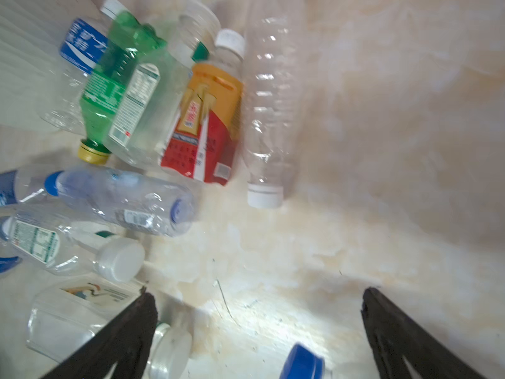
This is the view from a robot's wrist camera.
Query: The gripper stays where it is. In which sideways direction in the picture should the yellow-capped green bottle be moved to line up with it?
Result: right
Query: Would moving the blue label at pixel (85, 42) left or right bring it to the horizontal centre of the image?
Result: right
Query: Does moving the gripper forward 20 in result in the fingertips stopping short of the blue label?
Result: no
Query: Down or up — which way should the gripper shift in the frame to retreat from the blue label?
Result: down
